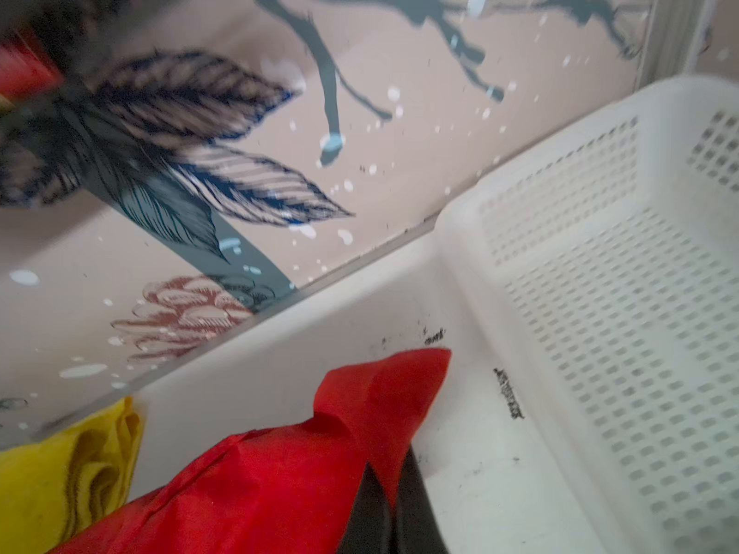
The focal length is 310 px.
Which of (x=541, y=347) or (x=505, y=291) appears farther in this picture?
(x=505, y=291)

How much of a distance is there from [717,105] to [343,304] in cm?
41.5

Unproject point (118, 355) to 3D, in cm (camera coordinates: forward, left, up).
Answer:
(53.6, 40.4, -11.8)

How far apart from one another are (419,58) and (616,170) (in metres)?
0.230

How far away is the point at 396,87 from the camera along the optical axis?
0.345m

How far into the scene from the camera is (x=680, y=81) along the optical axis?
25.0cm

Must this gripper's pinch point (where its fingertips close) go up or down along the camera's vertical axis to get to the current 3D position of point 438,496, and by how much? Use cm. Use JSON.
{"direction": "down", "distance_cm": 13.3}

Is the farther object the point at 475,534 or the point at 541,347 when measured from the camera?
the point at 541,347

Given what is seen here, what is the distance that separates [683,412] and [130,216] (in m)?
0.575

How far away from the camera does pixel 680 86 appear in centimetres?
25.0

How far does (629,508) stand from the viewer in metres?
0.216

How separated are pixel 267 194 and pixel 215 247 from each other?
0.107m

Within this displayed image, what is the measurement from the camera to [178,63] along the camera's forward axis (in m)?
0.297

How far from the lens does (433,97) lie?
14.14 inches

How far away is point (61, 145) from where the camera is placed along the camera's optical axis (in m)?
0.324

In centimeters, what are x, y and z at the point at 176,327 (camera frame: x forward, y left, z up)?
(52.1, 30.7, -7.5)

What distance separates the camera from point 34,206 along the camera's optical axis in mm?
358

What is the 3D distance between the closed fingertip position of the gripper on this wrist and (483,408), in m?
0.233

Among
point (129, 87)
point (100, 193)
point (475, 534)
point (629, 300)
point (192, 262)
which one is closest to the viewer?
point (475, 534)

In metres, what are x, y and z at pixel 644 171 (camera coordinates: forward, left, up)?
(0.295, -0.280, 0.101)

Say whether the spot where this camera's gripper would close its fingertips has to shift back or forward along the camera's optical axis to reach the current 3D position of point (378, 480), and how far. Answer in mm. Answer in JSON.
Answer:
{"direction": "back", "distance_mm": 20}

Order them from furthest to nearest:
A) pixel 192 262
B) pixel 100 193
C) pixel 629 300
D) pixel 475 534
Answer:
pixel 192 262, pixel 100 193, pixel 629 300, pixel 475 534

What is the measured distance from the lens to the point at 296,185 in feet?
1.326

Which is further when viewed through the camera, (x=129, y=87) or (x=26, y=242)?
(x=26, y=242)

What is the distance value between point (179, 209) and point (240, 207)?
68 mm

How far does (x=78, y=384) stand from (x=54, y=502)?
19.0 centimetres

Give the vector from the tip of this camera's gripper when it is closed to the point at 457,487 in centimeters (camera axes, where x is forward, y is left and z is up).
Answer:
(17.7, -7.2, -12.4)
